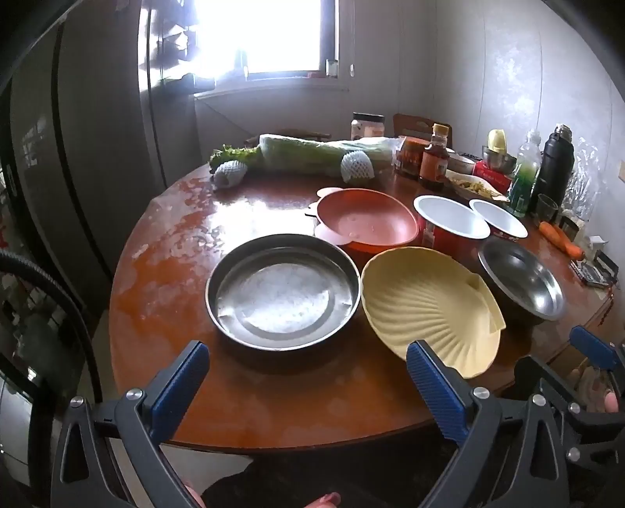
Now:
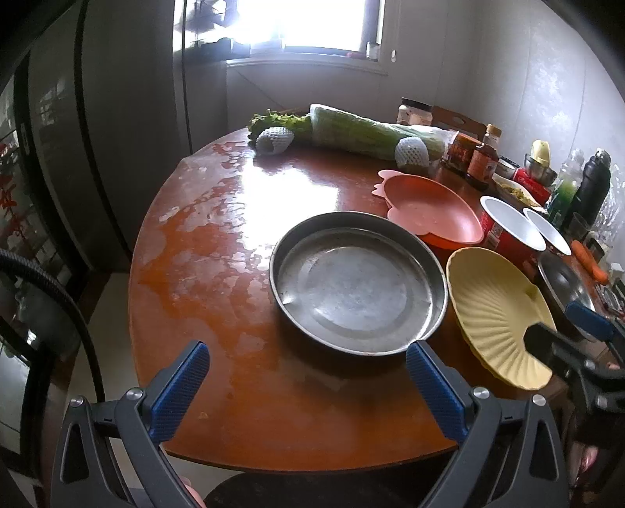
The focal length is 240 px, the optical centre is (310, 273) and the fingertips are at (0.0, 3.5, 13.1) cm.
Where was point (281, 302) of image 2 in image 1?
[214, 316]
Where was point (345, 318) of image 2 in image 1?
[270, 324]
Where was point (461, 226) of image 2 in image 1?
[395, 228]
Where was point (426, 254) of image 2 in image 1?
[346, 261]
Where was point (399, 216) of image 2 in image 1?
[326, 230]
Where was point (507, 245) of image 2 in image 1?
[443, 239]
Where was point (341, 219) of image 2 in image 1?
[271, 241]
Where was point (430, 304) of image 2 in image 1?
[350, 306]
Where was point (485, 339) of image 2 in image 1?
[414, 333]
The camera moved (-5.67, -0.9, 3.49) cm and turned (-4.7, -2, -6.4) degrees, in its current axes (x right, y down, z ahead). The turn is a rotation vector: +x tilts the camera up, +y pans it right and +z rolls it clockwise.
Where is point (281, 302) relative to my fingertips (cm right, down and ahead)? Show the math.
In image 1: (214, 316)
Lens distortion: too large to triangulate
Estimated depth ≈ 15.1 cm
Right of the camera = (x − centre x) × depth ÷ focal length = (281 − 310) × 15.1 ÷ 240 = -1.8 cm
Down from the camera = (y − centre y) × depth ÷ focal length = (302 − 273) × 15.1 ÷ 240 = 1.8 cm
From the fingertips = (right, down, depth) − fingertips = (-1.8, 1.8, 15.1) − (0.0, 3.5, 13.1) = (-1.8, -1.7, 2.0) cm
Would closing now pinch that exact spot? no
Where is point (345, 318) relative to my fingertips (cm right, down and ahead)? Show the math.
In image 1: (270, 324)
Lens distortion: small
With the camera's turn undone = (270, 324) rotated by (4.7, 2, 6.4) degrees = (275, 299)
Parallax in x = 275 − 345 = -70 px
Pixels from centre = 275 − 310 = -35 px
Depth = (focal length × move right − pixels from centre × move ahead) ÷ parallax = (240 × (-5.67) − (-35) × 3.49) ÷ (-70) = (-1360.8 − (-122.15)) ÷ (-70) = -1238.65 ÷ (-70) = 17.7 cm
Right of the camera = (x − centre x) × depth ÷ focal length = (345 − 310) × 17.7 ÷ 240 = 2.6 cm
Down from the camera = (y − centre y) × depth ÷ focal length = (318 − 273) × 17.7 ÷ 240 = 3.3 cm
From the fingertips = (right, down, depth) − fingertips = (2.6, 3.3, 17.7) − (0.0, 3.5, 13.1) = (2.6, -0.2, 4.6) cm
Would closing now pinch that exact spot? no
